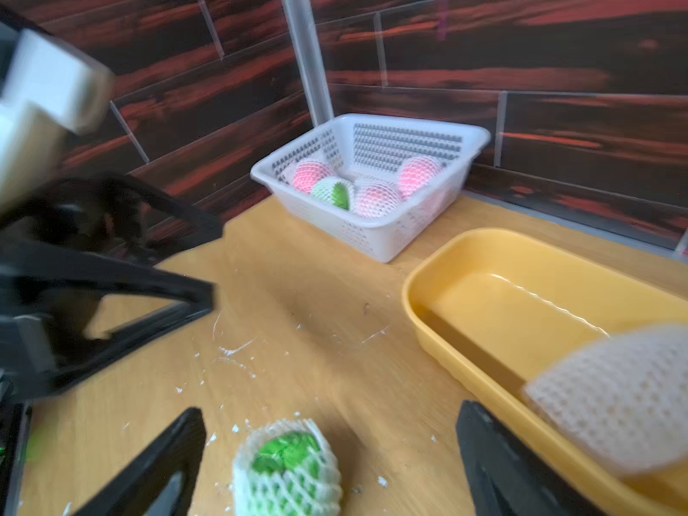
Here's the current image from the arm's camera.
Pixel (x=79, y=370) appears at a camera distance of 0.122 m.
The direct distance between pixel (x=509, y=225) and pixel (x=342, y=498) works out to 0.381 m.
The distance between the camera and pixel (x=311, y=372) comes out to 0.337 m.
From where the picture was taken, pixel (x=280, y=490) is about 0.210 m away.
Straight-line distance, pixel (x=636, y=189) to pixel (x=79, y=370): 0.550 m.
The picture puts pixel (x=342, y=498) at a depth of 0.251 m.
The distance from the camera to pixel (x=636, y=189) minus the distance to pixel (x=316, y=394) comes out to 0.054 m.
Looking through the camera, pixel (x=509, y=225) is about 0.431 m away.
